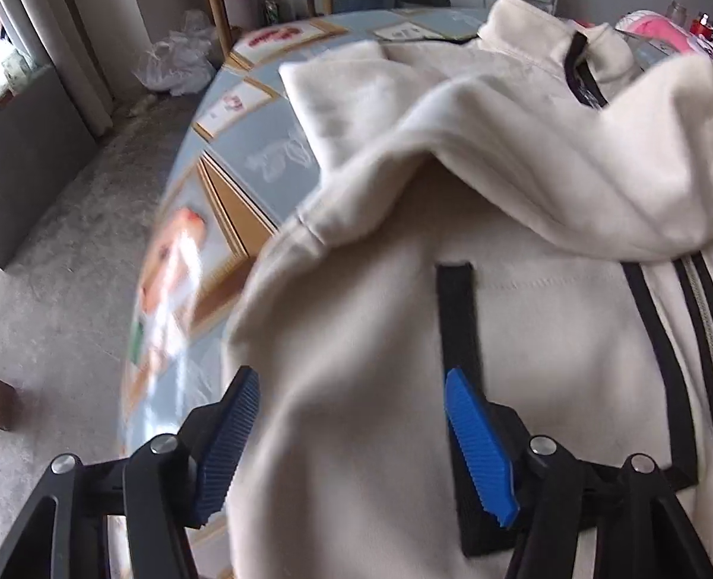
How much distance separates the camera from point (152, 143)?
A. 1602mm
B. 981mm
B. 981mm
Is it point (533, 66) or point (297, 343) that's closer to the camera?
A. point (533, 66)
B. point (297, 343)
B. point (297, 343)
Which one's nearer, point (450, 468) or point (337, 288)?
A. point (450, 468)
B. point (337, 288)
A. point (450, 468)
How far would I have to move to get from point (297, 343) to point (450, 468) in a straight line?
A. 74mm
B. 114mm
A. 74mm
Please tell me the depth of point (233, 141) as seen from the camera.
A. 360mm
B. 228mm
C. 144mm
B. 228mm
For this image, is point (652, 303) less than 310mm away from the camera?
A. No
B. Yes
B. Yes
